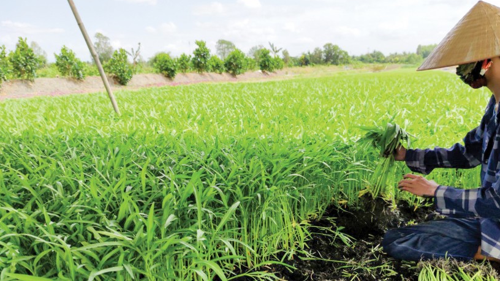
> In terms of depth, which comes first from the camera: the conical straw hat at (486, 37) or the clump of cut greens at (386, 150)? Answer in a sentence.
The conical straw hat is nearer.
